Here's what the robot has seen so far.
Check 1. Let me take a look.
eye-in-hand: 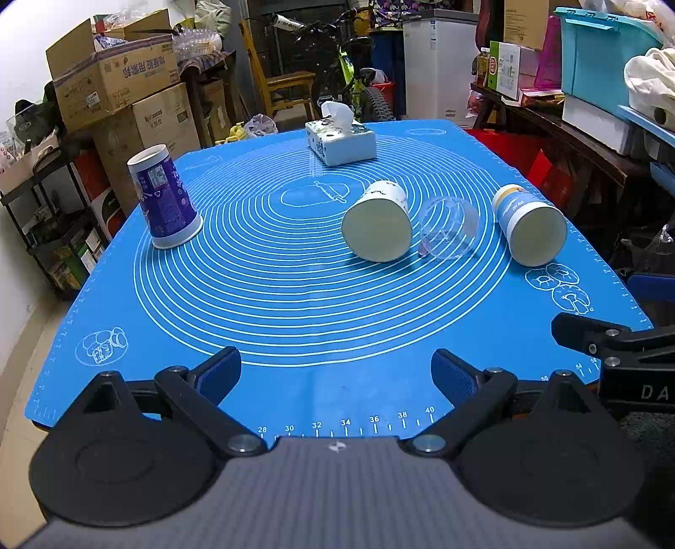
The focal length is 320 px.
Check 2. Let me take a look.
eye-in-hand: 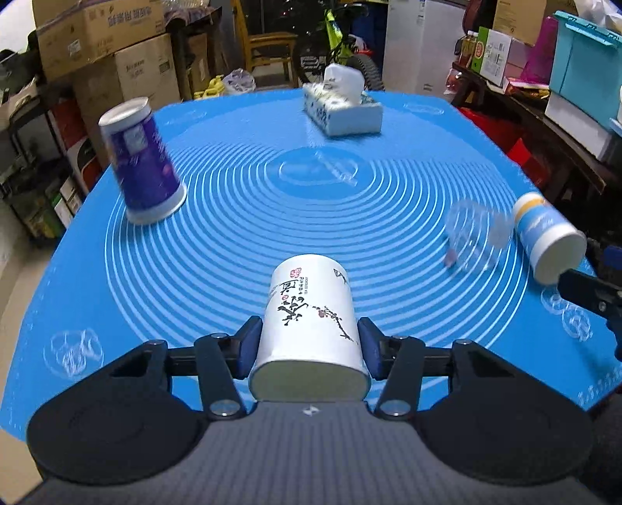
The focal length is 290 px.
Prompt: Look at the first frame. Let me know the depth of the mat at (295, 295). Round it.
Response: Maybe 12 in.

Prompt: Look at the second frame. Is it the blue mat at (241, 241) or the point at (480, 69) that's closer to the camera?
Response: The blue mat at (241, 241), by the look of it.

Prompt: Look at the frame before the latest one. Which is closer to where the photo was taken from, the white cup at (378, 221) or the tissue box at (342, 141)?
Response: The white cup is nearer.

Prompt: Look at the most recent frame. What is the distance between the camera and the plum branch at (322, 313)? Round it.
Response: It's roughly 5 in from the lens.

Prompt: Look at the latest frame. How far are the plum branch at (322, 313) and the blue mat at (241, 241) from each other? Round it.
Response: Approximately 7 in.

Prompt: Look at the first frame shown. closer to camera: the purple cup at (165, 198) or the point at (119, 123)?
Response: The closer one is the purple cup at (165, 198).

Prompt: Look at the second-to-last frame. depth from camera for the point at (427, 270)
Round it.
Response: Looks like 12 in.

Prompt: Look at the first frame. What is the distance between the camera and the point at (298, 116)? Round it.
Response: Roughly 95 in from the viewpoint.

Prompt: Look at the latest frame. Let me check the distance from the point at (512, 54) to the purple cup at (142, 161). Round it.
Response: About 44 in apart.

